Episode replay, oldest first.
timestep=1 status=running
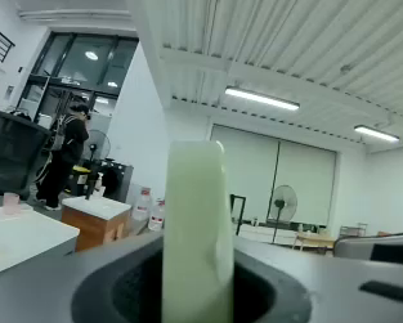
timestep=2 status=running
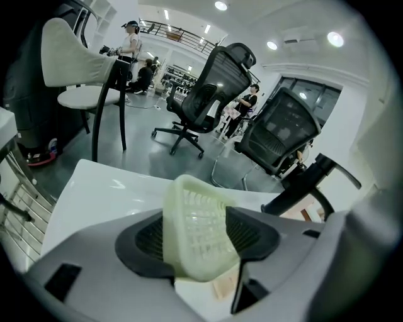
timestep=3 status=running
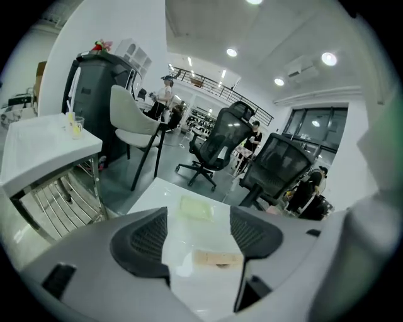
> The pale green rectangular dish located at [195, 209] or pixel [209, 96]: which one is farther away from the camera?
pixel [209, 96]
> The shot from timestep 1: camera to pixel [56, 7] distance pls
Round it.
390cm
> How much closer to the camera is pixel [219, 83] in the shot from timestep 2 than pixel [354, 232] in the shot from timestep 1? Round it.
363cm
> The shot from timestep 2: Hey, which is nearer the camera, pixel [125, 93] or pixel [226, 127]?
pixel [125, 93]
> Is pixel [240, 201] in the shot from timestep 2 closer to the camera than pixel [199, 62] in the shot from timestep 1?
yes
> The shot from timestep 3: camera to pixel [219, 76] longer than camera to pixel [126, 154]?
yes
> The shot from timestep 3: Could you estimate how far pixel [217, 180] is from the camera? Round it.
169cm
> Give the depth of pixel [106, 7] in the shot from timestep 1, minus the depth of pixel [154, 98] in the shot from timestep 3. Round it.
227cm
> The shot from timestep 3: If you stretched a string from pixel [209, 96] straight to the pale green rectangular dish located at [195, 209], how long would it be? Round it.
626cm
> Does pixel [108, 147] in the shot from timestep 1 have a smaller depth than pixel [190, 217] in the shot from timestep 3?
no
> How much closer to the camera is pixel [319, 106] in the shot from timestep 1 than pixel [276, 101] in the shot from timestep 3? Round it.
125cm
